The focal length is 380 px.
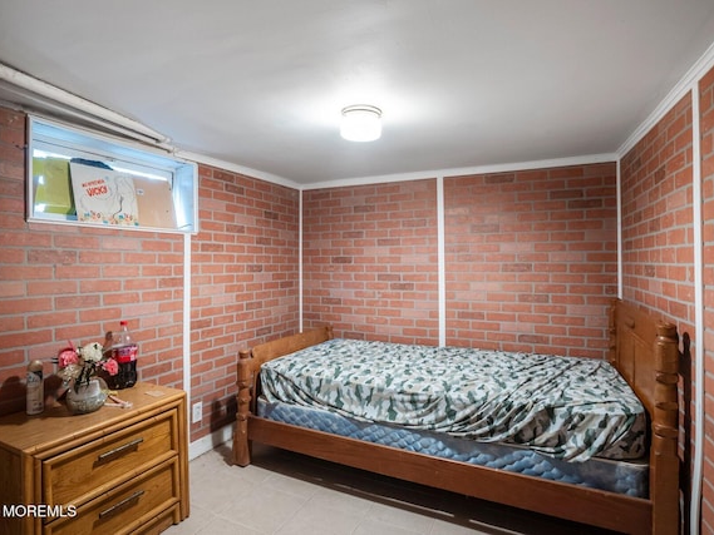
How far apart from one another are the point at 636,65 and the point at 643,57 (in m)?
0.08

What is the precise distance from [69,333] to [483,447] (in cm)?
234

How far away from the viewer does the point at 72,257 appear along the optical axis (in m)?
2.07

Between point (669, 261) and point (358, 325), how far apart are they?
2498 mm

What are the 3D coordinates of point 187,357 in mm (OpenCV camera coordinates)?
(-1245, 663, 2752)

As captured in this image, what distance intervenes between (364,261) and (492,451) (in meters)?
2.11

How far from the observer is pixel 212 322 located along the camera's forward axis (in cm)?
296

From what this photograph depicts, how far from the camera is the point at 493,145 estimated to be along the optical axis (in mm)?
2665

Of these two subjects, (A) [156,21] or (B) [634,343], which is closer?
(A) [156,21]

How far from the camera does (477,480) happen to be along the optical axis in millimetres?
2023

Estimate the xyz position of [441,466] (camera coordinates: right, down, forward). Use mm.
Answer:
(468, 1114, 2108)

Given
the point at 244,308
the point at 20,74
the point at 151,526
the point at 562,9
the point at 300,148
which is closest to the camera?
the point at 562,9

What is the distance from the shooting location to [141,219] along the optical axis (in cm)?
251

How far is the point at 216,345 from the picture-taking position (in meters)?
3.00

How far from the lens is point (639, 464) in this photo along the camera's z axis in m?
1.74

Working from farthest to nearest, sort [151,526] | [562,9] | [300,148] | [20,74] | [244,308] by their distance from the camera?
[244,308], [300,148], [151,526], [20,74], [562,9]

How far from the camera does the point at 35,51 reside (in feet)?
4.67

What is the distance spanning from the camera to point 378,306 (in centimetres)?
368

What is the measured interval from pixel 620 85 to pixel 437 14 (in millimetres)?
1093

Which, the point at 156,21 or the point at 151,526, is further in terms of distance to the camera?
the point at 151,526

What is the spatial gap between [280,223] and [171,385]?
1.75m

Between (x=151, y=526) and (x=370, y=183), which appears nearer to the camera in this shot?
(x=151, y=526)

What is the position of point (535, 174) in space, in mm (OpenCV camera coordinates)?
(1459, -761, 3103)
